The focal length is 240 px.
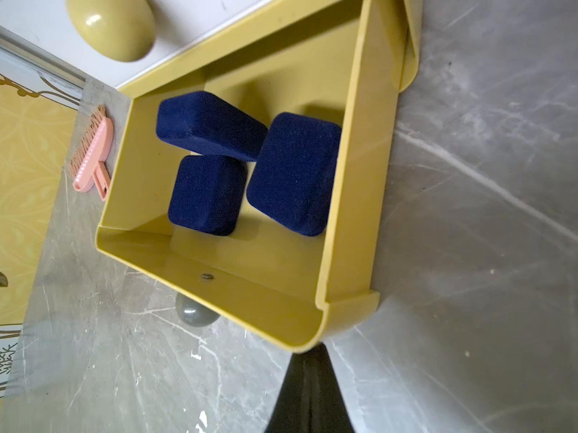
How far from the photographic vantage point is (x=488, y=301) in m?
0.099

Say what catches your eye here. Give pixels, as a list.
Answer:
- olive-yellow bottom drawer (251, 300)

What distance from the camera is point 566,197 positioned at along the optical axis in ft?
0.297

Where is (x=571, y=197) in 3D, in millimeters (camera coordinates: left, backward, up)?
(-113, -90, 7)

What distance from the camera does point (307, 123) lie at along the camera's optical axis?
0.453 feet

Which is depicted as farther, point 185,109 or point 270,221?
point 270,221

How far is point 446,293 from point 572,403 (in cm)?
5.0

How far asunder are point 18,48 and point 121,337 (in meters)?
0.600

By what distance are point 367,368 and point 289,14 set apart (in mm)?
158

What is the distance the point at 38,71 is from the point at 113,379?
62.7 centimetres

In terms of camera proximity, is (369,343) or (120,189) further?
(120,189)

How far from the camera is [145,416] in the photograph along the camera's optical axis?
0.712 feet

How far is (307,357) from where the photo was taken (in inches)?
3.44

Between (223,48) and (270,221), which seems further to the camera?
(270,221)

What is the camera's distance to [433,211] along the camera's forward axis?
118 mm

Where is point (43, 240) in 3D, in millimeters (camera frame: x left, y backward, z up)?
(516, -550, -47)

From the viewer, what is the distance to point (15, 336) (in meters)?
0.511

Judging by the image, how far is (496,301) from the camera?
0.097 metres
